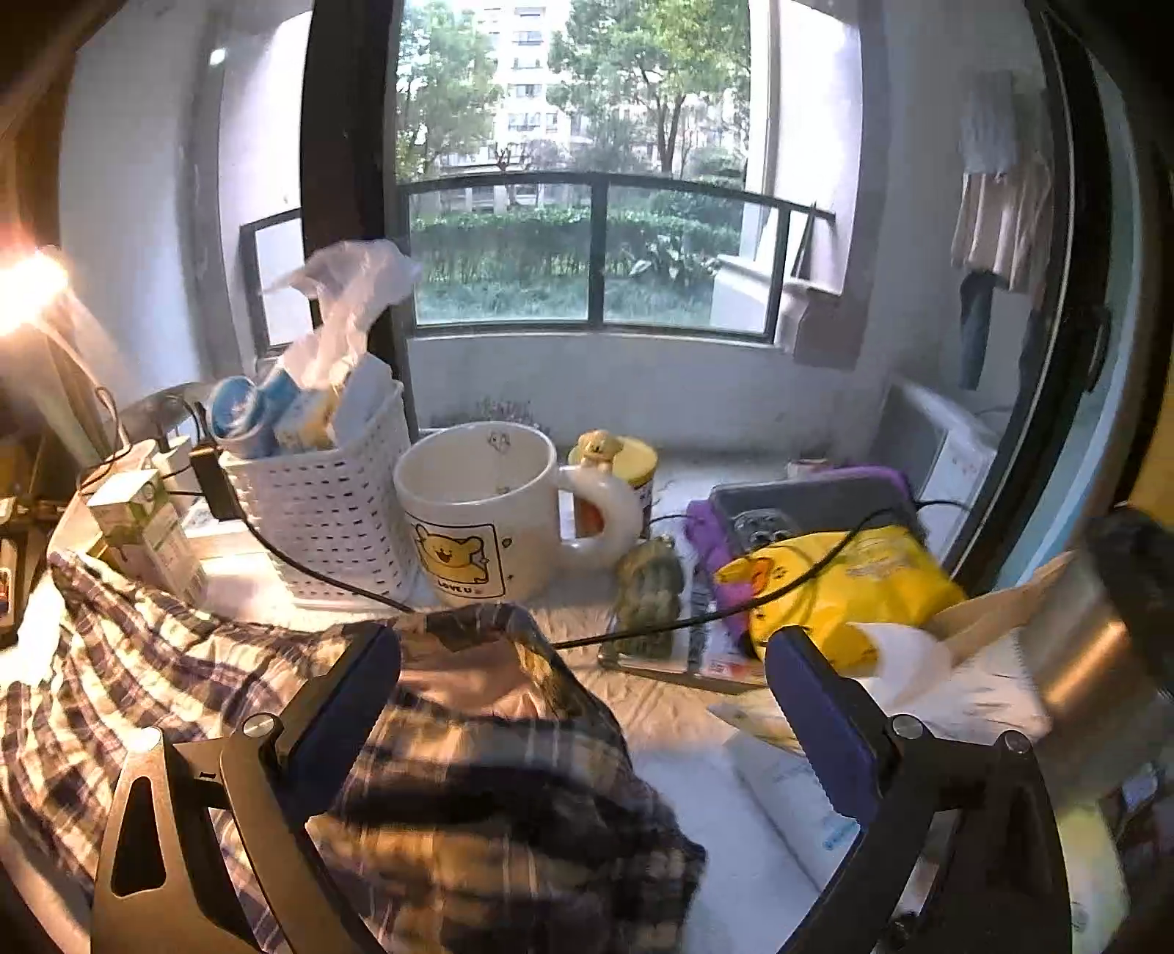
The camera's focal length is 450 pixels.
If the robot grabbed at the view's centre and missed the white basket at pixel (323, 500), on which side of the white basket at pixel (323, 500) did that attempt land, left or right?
Right.

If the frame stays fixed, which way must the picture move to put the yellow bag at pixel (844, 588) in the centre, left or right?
Left.

